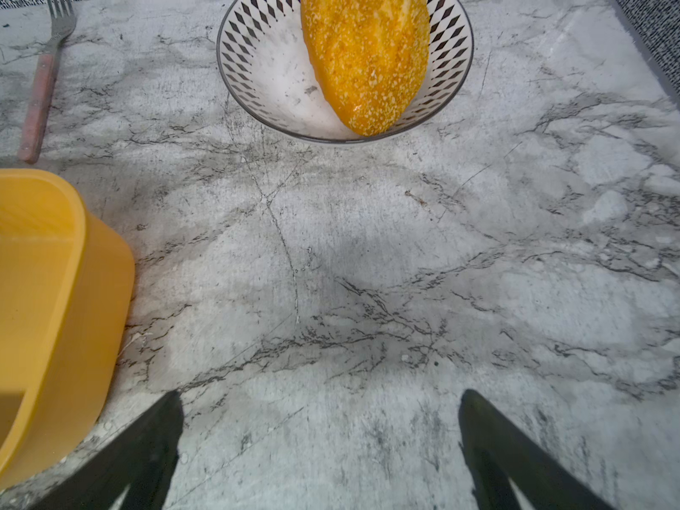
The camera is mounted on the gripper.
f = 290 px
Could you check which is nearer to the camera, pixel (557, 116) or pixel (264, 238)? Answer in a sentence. In this photo, of pixel (557, 116) and pixel (264, 238), the one closer to the camera is pixel (264, 238).
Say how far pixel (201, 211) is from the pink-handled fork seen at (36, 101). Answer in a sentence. Going straight from pixel (201, 211) to the pink-handled fork seen at (36, 101) covers 208 millimeters.
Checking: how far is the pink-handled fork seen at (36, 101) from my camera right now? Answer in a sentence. The range from the camera to the pink-handled fork seen at (36, 101) is 250 millimeters.
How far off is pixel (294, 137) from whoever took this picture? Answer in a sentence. The camera sees pixel (294, 137) at a depth of 199 millimeters.
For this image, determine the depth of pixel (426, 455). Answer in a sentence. Pixel (426, 455) is at a depth of 174 millimeters.
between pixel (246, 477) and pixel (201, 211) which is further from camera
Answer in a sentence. Of pixel (246, 477) and pixel (201, 211), the one with the larger depth is pixel (201, 211).
